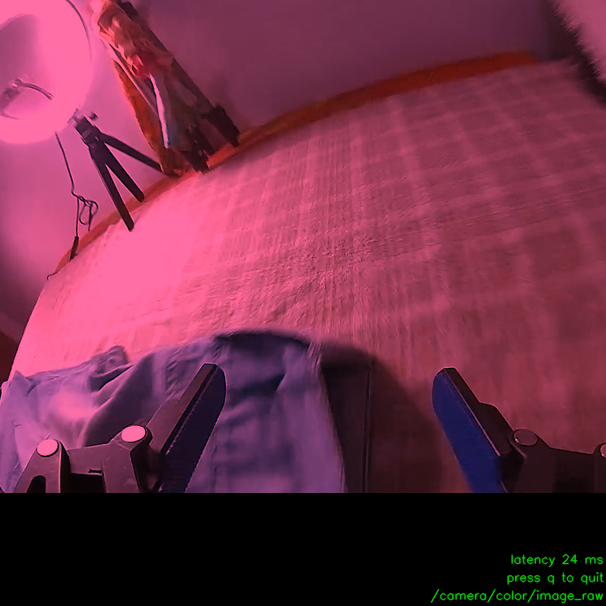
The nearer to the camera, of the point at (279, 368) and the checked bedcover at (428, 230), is the point at (279, 368).
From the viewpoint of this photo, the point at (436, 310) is 16 centimeters away.
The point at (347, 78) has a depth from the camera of 41 centimeters.
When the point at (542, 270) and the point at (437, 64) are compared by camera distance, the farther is the point at (437, 64).
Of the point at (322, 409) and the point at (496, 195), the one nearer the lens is the point at (322, 409).
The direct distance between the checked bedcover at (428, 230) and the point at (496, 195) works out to 6 centimeters.
